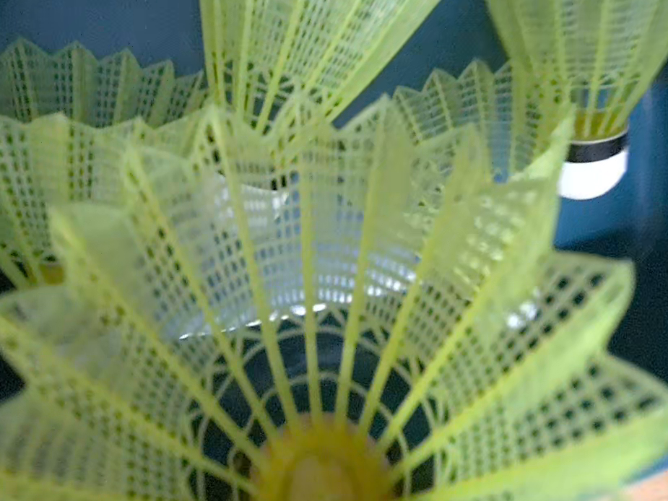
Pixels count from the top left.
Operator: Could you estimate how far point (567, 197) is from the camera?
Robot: Approximately 185 millimetres.
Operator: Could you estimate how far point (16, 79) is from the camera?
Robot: Approximately 113 millimetres.
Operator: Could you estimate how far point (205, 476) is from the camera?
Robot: Approximately 89 millimetres.
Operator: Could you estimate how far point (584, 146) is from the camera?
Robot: Approximately 155 millimetres.
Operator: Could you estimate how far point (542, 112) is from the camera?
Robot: Approximately 145 millimetres.
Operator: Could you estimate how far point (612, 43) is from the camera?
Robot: Approximately 130 millimetres.
